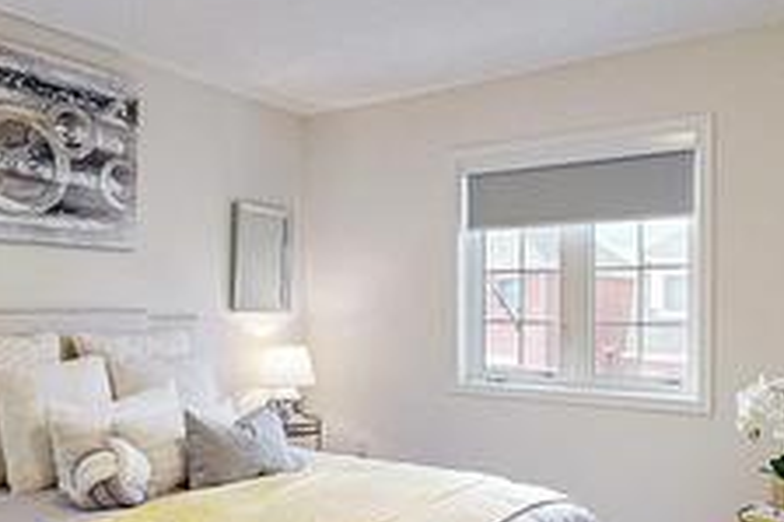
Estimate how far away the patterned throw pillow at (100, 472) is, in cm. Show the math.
Edge pixels: (61, 478), (152, 478)
Real size ≈ 28.5 cm
Size in the image = 152 − 61 = 91 px
Focal length ≈ 750 px
Depth = focal length × real size / size in the image = 750 × 28.5 / 91 = 234.9 cm
